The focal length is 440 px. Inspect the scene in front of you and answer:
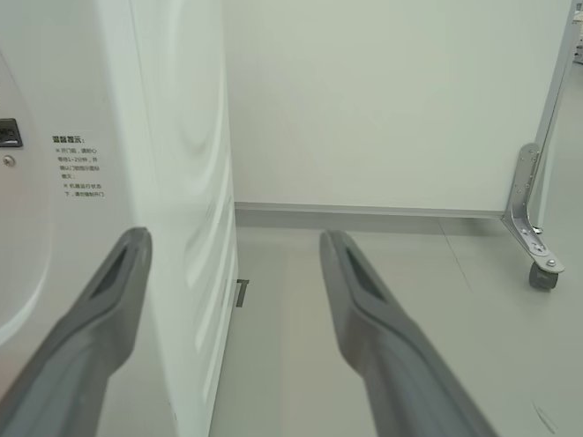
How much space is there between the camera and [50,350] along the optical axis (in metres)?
0.07

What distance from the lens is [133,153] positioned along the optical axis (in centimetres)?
27.6

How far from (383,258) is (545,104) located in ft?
1.36

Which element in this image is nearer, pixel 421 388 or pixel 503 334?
pixel 421 388

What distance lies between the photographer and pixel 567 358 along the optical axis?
29.37 inches

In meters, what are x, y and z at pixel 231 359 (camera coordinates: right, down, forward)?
(-0.096, 0.229, 0.702)

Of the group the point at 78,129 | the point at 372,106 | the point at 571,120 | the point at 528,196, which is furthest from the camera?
the point at 571,120

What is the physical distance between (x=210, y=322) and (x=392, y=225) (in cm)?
62.6

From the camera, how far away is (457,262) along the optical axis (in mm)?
955

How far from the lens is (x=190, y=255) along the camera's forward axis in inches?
17.55

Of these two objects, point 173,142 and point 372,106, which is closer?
point 173,142

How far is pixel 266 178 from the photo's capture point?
0.96 m

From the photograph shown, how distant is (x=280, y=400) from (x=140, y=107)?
1.647 feet

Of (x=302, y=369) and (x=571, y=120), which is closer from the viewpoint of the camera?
(x=302, y=369)

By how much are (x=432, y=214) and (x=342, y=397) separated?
496 mm

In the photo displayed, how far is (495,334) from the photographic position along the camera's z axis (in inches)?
30.91

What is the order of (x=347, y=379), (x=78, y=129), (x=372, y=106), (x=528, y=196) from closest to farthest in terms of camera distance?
(x=78, y=129)
(x=347, y=379)
(x=372, y=106)
(x=528, y=196)

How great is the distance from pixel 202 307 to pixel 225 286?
18.3 cm

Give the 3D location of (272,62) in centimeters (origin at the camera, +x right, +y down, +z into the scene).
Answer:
(-3.3, -29.5, 82.0)

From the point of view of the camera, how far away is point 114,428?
0.42 m

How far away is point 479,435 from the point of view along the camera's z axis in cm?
6.4

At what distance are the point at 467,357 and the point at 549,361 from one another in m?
0.12

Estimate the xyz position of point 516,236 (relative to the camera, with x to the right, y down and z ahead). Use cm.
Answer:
(44.7, 3.6, 94.8)
